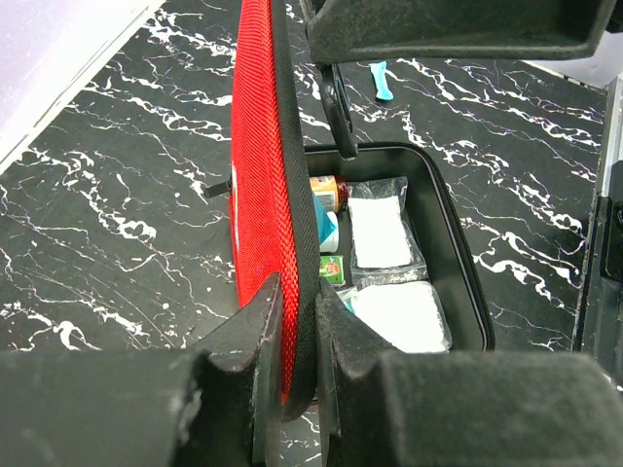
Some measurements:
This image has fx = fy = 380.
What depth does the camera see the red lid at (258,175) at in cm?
The camera is 14.4 cm from the red lid at (258,175).
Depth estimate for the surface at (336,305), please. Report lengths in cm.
Estimated at 10.9 cm.
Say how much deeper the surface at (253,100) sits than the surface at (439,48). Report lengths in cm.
That's about 4.3 cm.
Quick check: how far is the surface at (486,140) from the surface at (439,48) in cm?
It comes to 49.9 cm.
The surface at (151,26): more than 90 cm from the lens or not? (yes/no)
No
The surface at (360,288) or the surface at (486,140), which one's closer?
It looks like the surface at (360,288) is nearer.
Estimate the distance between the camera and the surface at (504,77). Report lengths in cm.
It's roughly 60.8 cm from the lens.
